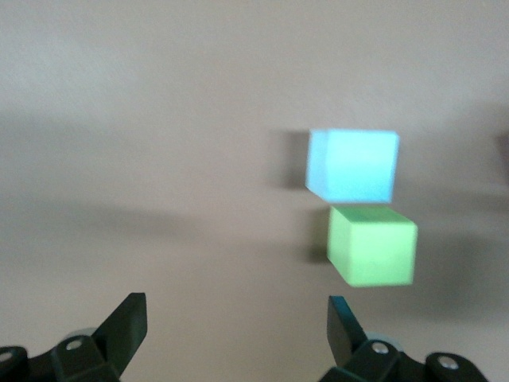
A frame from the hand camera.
**When adding a border on one side to centre the green block at (371, 239), which side gets the border, left or right?**
right

**Starting a slow downward pan at the top of the picture, which would a viewer see before the other: the blue matte foam cube at (351, 162) or the green block at (371, 239)?**
the blue matte foam cube

